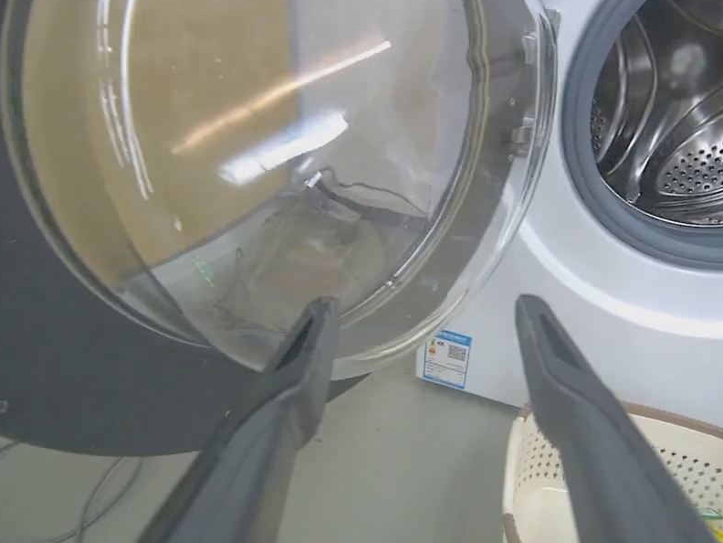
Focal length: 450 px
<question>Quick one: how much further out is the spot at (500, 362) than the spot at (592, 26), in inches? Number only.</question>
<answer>8.8</answer>
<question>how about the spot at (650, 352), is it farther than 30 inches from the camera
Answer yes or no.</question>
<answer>No</answer>
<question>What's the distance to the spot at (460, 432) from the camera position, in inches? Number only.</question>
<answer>25.7</answer>
